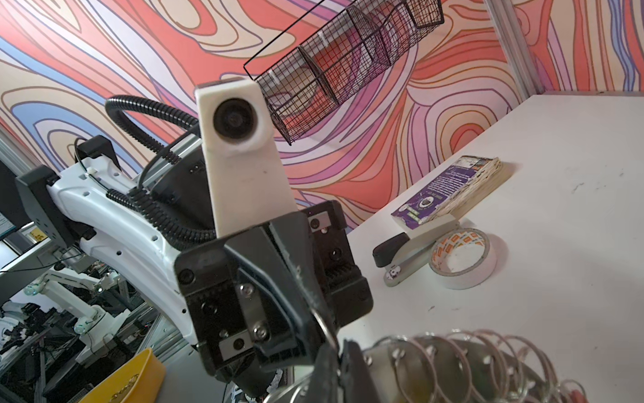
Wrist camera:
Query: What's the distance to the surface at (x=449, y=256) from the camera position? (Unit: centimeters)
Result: 46cm.
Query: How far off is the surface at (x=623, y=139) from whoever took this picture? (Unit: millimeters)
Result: 433mm.
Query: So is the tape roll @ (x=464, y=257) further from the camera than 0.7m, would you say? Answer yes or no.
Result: No.
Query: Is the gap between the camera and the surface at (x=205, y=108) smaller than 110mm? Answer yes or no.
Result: No.
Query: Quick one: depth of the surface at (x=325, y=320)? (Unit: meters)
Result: 0.10m.
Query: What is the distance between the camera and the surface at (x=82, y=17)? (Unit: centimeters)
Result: 60cm.
